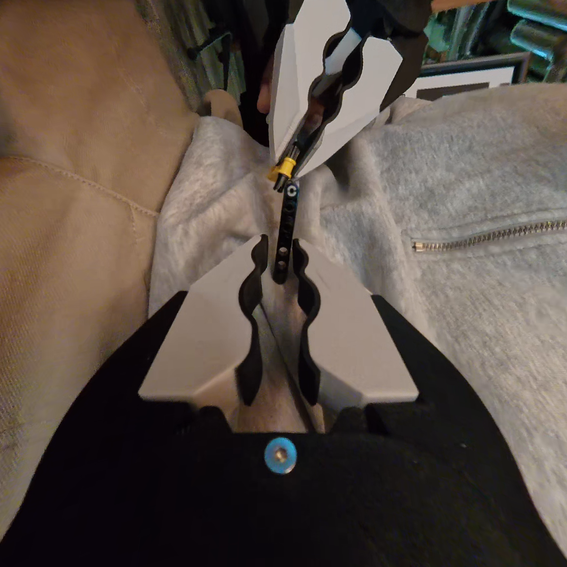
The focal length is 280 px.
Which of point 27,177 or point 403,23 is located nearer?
point 27,177

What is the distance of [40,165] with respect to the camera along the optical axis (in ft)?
0.319

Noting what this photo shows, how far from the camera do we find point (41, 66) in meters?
0.104

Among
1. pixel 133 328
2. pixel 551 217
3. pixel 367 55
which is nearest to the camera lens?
pixel 133 328

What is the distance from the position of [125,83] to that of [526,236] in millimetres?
247

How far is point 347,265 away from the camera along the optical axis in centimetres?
16.7

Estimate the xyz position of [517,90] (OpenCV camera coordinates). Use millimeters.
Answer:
(204, -169, 229)

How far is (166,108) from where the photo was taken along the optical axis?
0.179 m

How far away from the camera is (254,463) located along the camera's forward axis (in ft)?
0.167

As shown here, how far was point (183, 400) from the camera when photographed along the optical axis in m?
0.065

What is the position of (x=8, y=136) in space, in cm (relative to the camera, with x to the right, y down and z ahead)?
(-9.8, -5.2, 9.6)

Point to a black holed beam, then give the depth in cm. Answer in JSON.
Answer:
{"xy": [285, 234], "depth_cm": 13.9}

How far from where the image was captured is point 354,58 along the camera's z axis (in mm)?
144

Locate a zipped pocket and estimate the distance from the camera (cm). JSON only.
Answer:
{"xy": [489, 234], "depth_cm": 17.3}

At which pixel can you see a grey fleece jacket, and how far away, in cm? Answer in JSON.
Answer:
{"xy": [454, 259], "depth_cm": 17.5}

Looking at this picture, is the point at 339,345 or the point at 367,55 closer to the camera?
the point at 339,345

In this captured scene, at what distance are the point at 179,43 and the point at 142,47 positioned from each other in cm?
184.7

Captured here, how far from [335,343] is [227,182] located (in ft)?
0.408

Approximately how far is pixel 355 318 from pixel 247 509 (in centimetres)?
5.5

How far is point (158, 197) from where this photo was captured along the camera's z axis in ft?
0.435
